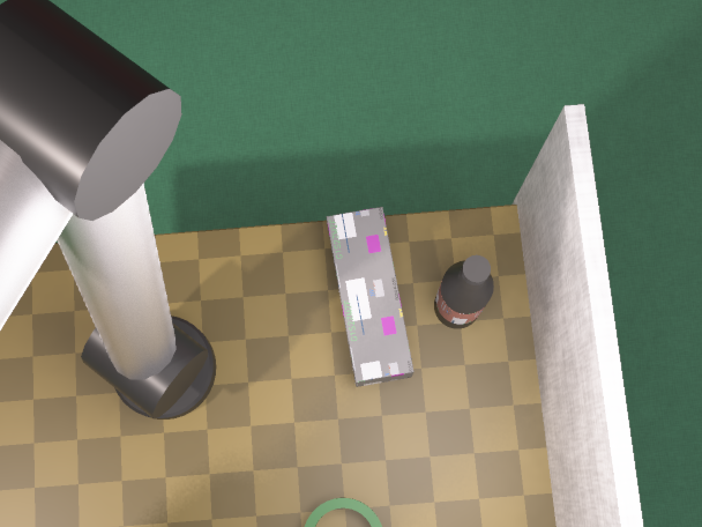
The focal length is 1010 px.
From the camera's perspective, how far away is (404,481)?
1265mm

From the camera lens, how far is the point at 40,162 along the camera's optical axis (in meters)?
0.595

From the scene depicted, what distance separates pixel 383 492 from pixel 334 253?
305 mm

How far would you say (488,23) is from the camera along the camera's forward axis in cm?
206.0

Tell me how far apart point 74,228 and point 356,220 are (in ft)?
1.929

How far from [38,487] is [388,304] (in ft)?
1.640

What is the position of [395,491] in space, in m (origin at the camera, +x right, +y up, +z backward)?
(0.055, -0.285, -1.262)

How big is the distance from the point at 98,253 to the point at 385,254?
1.801ft

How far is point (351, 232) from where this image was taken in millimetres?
1267

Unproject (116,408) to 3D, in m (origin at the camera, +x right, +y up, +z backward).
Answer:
(-0.302, -0.186, -1.288)

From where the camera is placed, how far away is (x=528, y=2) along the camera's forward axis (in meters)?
2.069

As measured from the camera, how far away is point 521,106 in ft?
6.630

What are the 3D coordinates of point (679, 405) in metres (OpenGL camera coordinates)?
(0.610, -0.263, -1.891)

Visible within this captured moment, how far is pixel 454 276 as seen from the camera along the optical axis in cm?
114.8

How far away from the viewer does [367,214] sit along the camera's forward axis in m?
1.272

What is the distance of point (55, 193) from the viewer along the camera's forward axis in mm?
608

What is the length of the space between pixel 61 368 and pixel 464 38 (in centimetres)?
113.4
